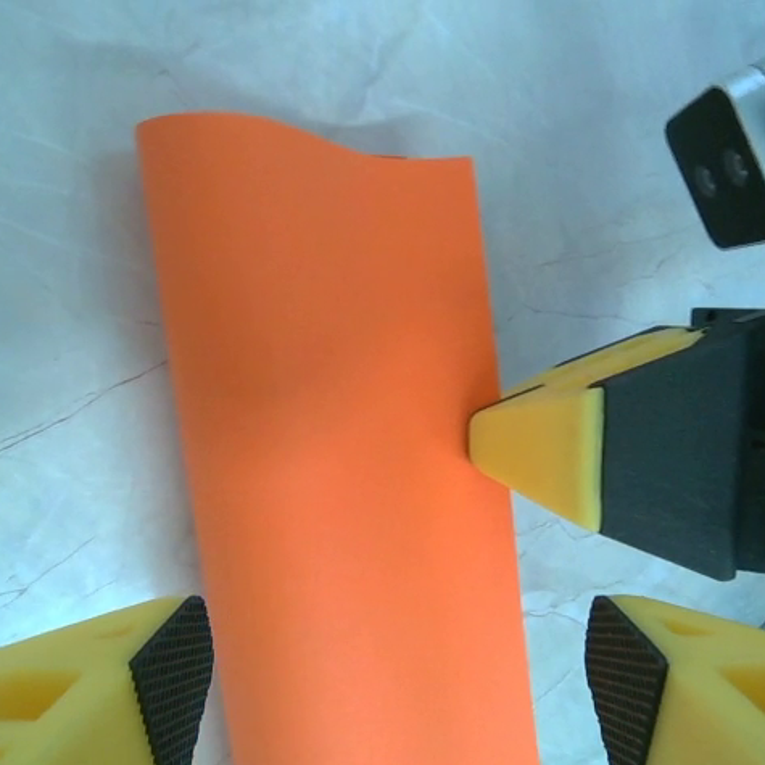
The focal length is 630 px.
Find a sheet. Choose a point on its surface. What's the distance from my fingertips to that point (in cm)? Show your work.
Where the fingertips would meet: at (397, 627), depth: about 9.3 cm
Sheet: at (337, 451), depth: about 15.3 cm
Forward = object depth - fingertip depth = 15.3 - 9.3 = 6.0 cm
Right of the fingertips: about -1.4 cm
Down from the fingertips: about -2.0 cm
Total distance = sqrt(forward^2 + right^2 + down^2) = sqrt(6.0^2 + (-1.4)^2 + (-2.0)^2) = 6.5 cm
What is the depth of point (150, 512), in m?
0.147
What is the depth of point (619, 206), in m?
0.256
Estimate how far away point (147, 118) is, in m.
0.139
